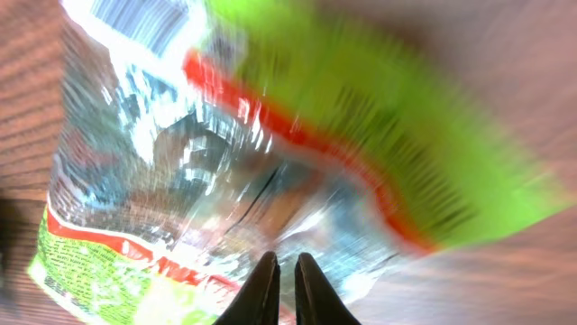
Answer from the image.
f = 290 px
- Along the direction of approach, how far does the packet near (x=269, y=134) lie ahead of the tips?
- 1 in.
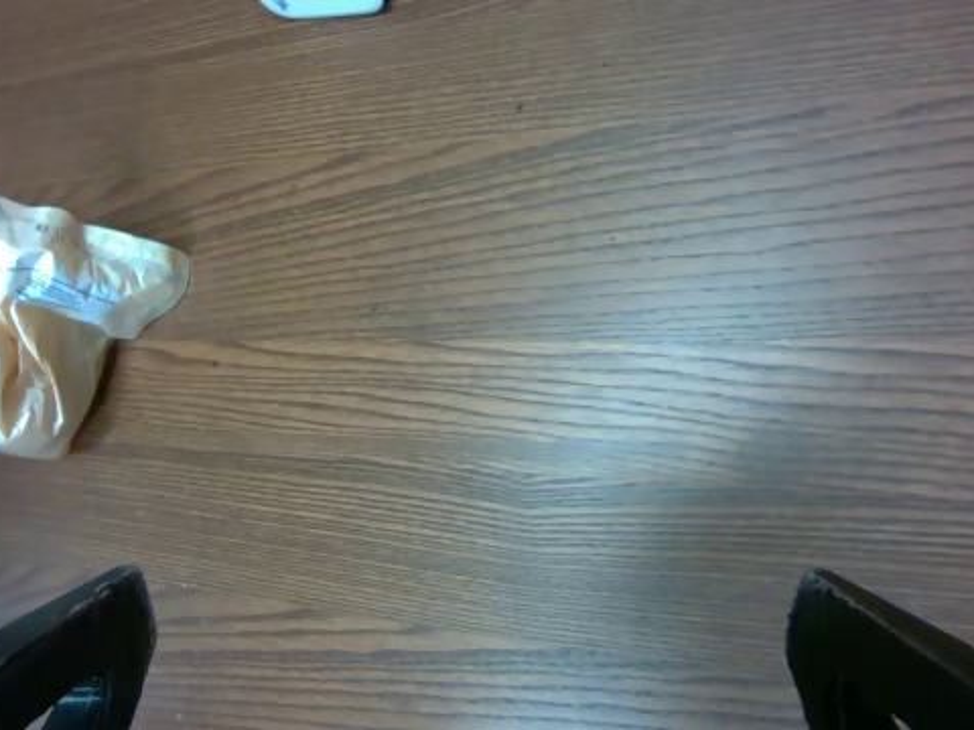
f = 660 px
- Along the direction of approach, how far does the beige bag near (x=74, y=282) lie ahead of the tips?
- 13 in.
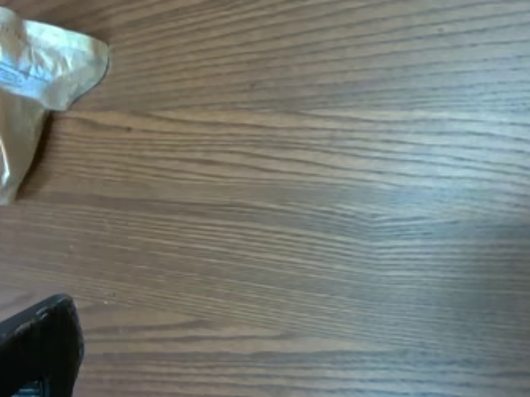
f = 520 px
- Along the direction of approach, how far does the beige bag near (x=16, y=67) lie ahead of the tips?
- 13 in.
